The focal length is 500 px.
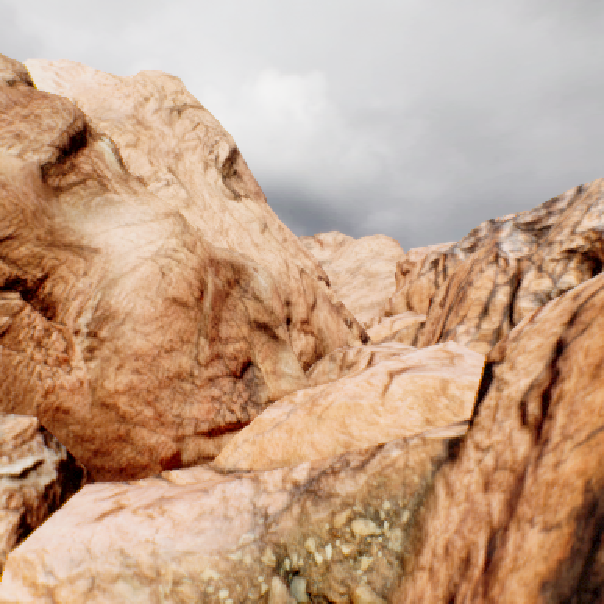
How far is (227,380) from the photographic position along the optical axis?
13.9 metres

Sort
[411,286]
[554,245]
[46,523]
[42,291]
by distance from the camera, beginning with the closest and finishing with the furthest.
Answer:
[46,523]
[42,291]
[554,245]
[411,286]

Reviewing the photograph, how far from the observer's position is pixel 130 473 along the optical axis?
12.9m

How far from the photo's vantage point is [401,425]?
12.1 meters

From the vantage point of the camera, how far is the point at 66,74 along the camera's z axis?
75.7 feet

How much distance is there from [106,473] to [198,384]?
304cm

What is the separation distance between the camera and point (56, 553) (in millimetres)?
9348

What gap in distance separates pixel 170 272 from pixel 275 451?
540 centimetres

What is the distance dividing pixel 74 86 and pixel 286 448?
787 inches

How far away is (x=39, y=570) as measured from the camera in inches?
361

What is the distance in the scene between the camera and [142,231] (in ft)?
44.0

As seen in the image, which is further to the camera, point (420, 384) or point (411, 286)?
point (411, 286)

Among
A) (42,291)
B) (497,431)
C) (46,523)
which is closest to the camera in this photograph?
(497,431)

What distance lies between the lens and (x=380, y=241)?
220 feet

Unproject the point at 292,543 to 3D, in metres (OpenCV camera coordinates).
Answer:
(-0.17, 3.95, 8.64)

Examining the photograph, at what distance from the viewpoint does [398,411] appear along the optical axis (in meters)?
12.5

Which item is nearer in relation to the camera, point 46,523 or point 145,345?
point 46,523

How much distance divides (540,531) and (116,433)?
10.2 m

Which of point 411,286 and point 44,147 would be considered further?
point 411,286

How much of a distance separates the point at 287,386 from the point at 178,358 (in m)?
4.16

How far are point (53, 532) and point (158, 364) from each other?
4.19 meters

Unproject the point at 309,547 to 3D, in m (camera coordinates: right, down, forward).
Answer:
(0.11, 3.94, 8.52)

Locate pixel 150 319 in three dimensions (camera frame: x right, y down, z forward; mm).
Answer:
(-3866, 393, 12706)
